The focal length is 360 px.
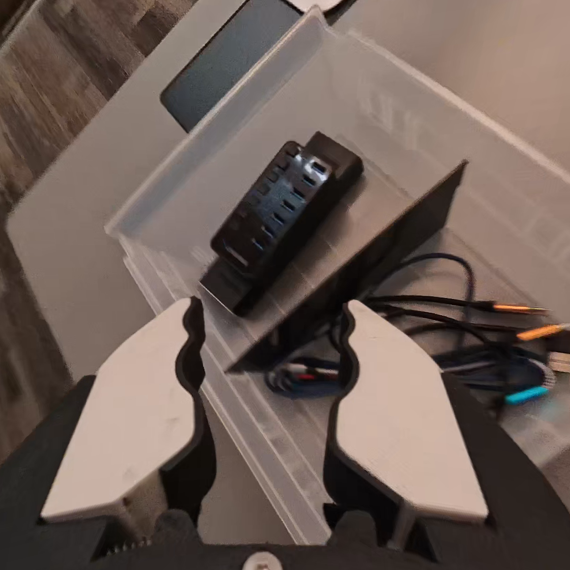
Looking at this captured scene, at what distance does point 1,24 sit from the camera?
7.011 feet

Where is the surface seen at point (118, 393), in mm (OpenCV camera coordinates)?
(-40, 27, 82)

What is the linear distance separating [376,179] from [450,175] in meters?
0.102

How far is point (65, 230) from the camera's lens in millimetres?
445

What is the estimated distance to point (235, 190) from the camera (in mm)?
320

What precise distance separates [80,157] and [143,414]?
49.3 cm

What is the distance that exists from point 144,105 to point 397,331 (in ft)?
1.506

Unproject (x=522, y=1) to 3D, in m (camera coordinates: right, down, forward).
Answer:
(0.190, -0.223, 0.324)

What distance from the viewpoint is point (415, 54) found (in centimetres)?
34.4

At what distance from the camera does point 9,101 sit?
1.972 meters

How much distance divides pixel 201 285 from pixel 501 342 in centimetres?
23.8

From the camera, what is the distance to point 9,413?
4.633ft

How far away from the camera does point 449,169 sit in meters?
0.242

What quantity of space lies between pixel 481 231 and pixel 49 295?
18.02 inches

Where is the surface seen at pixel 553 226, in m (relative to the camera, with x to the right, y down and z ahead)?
(0.142, -0.029, 0.198)

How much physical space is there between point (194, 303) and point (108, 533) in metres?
0.077

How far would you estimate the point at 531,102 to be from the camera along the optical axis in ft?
0.974

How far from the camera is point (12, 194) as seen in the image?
5.792ft
